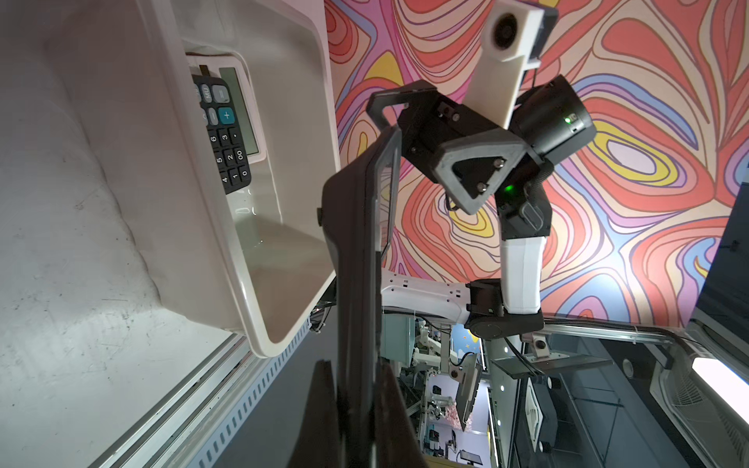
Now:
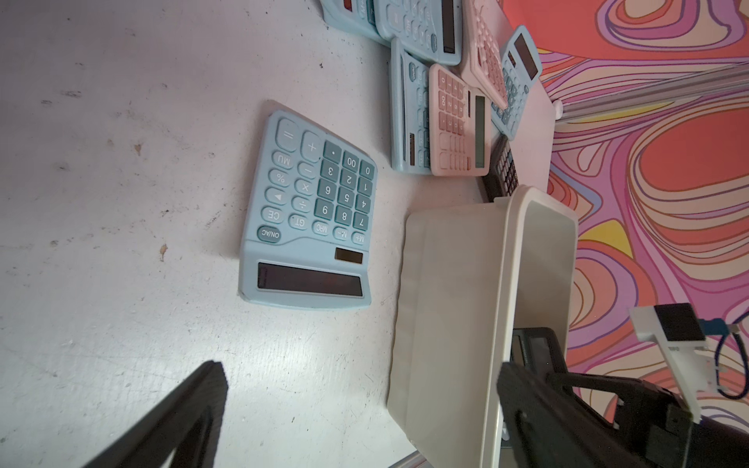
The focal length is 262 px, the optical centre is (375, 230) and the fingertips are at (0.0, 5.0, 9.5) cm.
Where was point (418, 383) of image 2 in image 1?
[172, 269]
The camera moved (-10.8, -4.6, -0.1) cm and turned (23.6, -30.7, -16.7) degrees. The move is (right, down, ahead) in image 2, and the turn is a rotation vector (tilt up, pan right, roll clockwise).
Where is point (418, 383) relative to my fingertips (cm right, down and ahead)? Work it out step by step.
In image 1: (172, 269)
Lens distortion: small
Corrected for the turn = (172, 269) rotated by (-23.6, 30.7, 16.7) degrees = (316, 333)
Shift in x = 316 - 418 = -102 px
Pixels from centre = 316 - 375 = -59 px
Depth = (focal length * move right - pixels from centre * move ahead) / shift = (262 * (-10.8) - (-59) * (-0.1)) / (-102) = (-2829.6 - 5.9) / (-102) = -2835.5 / (-102) = 27.8 cm
Right of the camera ≈ 4.5 cm
Down from the camera ≈ 15.2 cm
From the fingertips = (right, down, depth) - fingertips = (4.5, 15.2, 27.8) - (0.0, 5.0, 9.5) = (4.5, 10.2, 18.3) cm
Between the fingers? no
